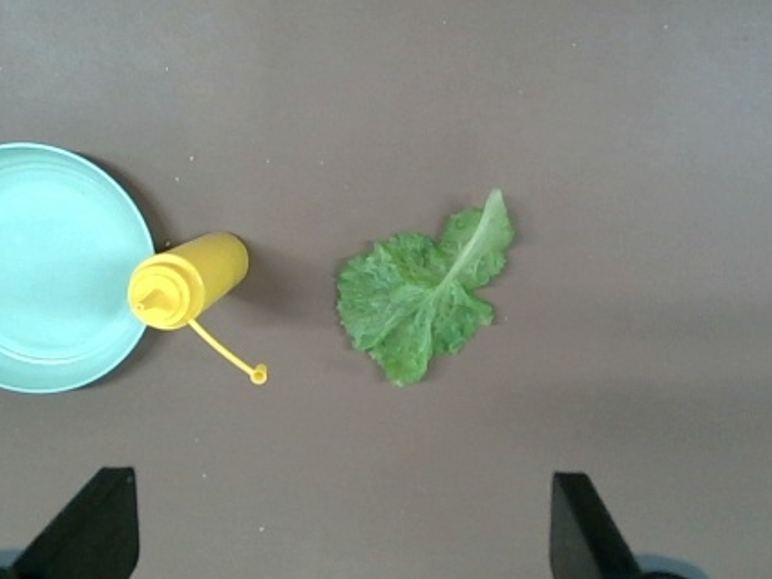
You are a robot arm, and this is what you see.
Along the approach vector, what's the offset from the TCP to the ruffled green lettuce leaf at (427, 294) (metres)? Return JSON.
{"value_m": 0.391}

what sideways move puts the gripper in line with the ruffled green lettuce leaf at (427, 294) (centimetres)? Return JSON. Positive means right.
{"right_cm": 3.9}

